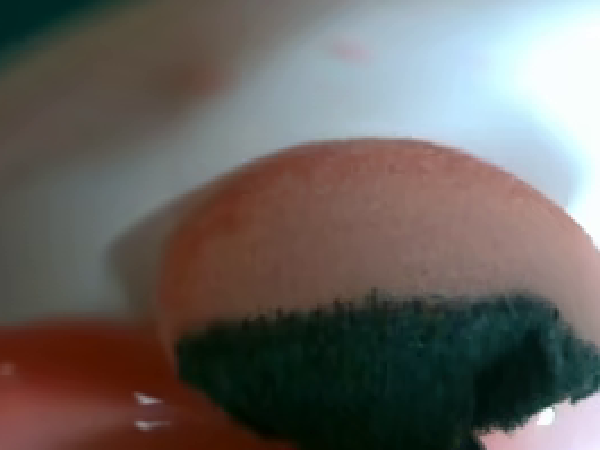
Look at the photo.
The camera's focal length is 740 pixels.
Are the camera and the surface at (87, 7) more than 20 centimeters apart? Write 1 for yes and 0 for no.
0
